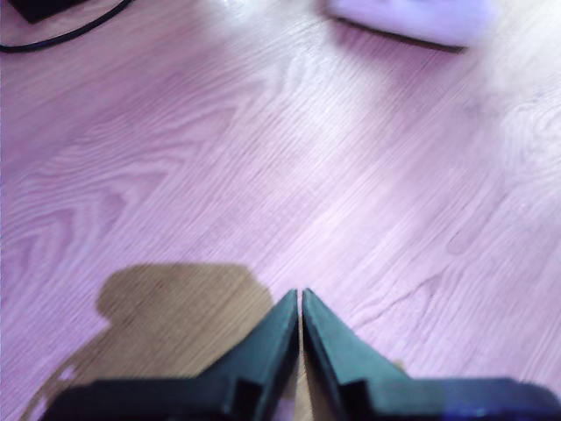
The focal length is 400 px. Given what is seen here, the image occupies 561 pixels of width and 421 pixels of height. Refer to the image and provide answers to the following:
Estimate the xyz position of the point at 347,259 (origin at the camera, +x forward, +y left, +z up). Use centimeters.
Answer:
(24.5, -3.8, -2.7)

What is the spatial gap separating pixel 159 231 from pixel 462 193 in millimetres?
203

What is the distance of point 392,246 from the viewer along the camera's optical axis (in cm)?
25.2

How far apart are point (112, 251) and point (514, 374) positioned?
0.241 m

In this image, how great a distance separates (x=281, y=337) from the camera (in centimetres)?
9.7

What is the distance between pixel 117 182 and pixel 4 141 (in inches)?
3.26

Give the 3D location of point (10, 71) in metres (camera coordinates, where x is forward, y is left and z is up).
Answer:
(0.290, 0.202, 0.105)

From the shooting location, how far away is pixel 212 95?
0.973ft

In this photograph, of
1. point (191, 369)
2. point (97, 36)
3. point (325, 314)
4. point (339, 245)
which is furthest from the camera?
point (97, 36)

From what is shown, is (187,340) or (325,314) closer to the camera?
(325,314)

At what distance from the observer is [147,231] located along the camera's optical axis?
243 mm

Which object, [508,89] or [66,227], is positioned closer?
[66,227]

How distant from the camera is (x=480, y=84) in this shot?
0.325 metres

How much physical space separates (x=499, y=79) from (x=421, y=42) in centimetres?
7.1

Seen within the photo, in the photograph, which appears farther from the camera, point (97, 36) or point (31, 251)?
point (97, 36)

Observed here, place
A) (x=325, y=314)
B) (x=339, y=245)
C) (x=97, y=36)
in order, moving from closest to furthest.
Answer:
(x=325, y=314) → (x=339, y=245) → (x=97, y=36)

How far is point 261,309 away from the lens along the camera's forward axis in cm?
22.7

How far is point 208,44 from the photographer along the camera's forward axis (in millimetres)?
320

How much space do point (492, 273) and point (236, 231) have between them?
0.162m

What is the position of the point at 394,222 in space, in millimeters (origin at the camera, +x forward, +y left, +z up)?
(260, -71, -5)

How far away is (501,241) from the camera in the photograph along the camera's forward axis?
10.25 inches

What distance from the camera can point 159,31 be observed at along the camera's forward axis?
12.67 inches

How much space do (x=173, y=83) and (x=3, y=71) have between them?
12.3 centimetres
